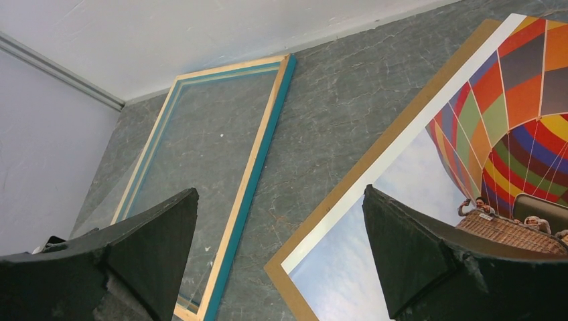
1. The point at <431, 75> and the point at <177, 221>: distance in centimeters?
34.9
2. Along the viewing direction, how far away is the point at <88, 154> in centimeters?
82.1
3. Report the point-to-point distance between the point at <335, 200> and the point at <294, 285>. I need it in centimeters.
11.2
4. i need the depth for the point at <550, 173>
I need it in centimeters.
25.1
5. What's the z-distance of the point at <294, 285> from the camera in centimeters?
34.0
